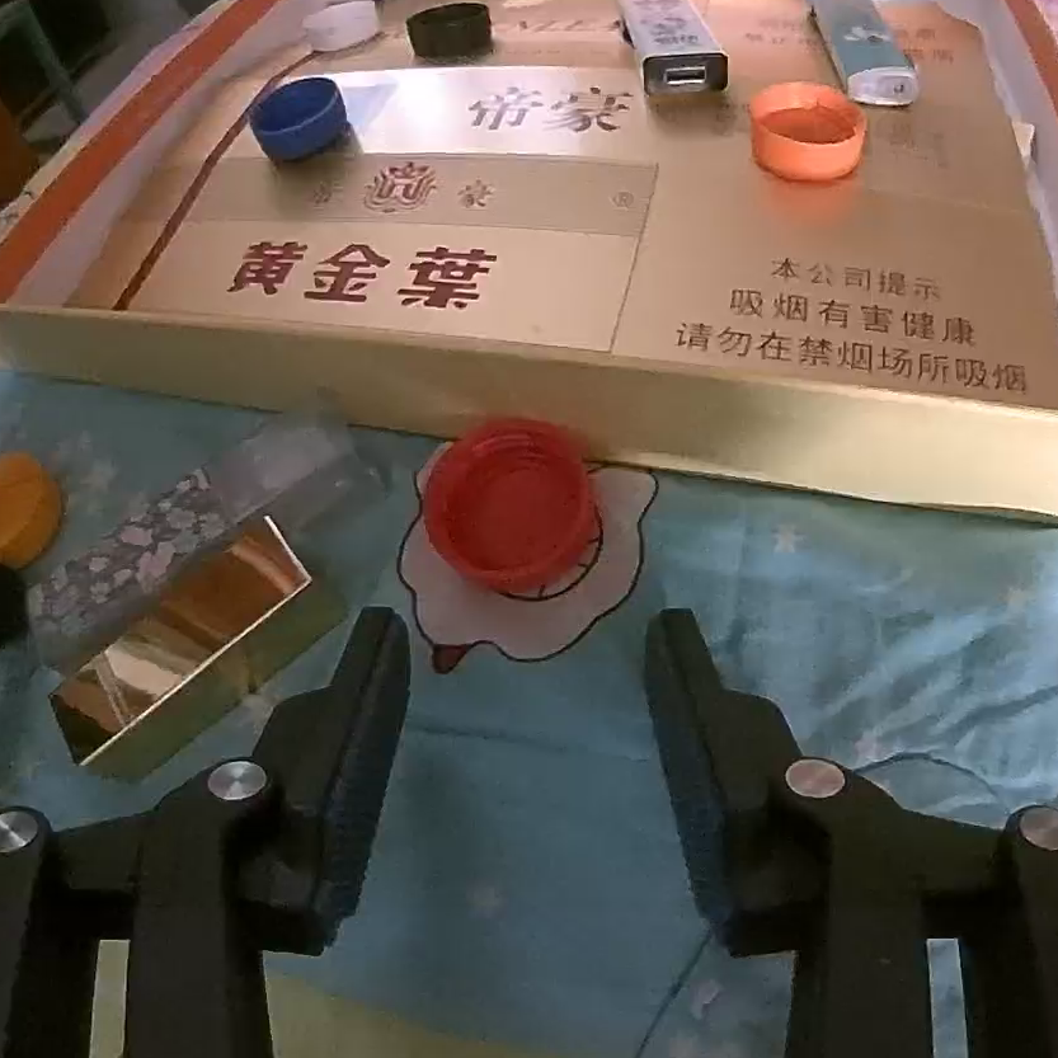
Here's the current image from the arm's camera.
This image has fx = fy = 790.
Does nudging the white cap near column 342, row 24 on its left side, as the camera sees it, move it closer or farther, relative to the orange cap near column 809, row 132? Return JSON.
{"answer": "closer"}
Picture this frame reflected across its vertical center line. On which side of the orange cap near column 809, row 132, right or left, does the red cap near column 511, row 501 land? Return JSON.
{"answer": "right"}
